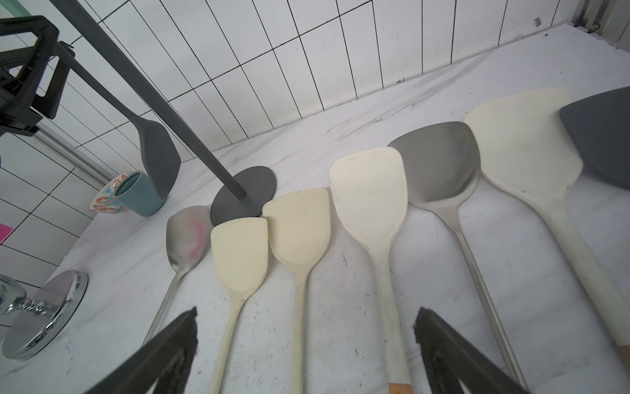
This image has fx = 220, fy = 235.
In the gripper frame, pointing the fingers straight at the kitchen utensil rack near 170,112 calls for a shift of 0.179 meters left and 0.051 meters up.
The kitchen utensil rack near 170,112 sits 0.302 meters from the gripper's fingertips.
